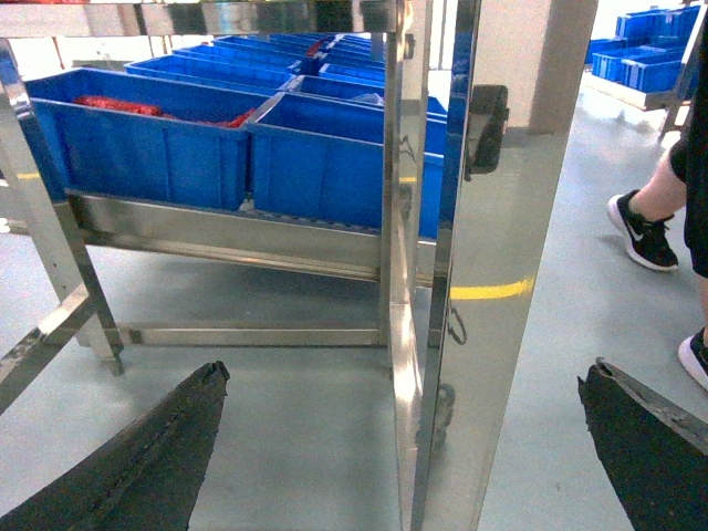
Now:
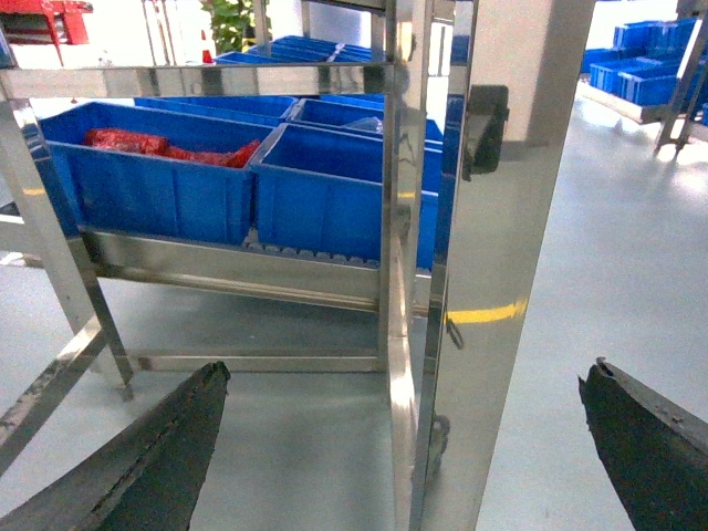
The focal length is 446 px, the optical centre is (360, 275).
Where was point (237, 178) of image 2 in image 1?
[231, 138]
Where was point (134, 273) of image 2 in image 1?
[124, 240]
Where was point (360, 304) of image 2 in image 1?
[360, 274]
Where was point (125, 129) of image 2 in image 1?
[117, 98]
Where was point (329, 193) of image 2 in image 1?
[328, 154]
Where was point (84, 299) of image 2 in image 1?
[72, 267]
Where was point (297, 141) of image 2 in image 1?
[295, 109]
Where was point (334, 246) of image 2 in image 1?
[333, 212]
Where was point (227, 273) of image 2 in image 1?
[221, 241]
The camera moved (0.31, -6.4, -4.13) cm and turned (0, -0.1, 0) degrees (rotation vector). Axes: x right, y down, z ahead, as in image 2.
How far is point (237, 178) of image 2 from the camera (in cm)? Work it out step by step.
In image 1: (231, 138)
Lens distortion: small
Without the rotation = (231, 138) rotated by (0, 0.1, 0) degrees = (232, 138)
Parallax in y = 138 - 178 = -40 px
Pixels from centre = 138 - 275 = -137 px
Depth = (focal length * move down - pixels from centre * move ahead) / parallax = (446 * (-6.4) - (-137) * (-4.13)) / (-40) = (-2854.4 - 565.81) / (-40) = -3420.21 / (-40) = 85.5 cm
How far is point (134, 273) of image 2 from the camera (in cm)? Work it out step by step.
In image 1: (124, 240)
Lens distortion: small
Without the rotation = (124, 240) rotated by (0, 0.1, 0) degrees = (125, 240)
Parallax in y = 240 - 273 = -33 px
Pixels from centre = 240 - 275 = -35 px
Depth = (focal length * move down - pixels from centre * move ahead) / parallax = (446 * (-6.4) - (-35) * (-4.13)) / (-33) = (-2854.4 - 144.55) / (-33) = -2998.95 / (-33) = 90.9 cm
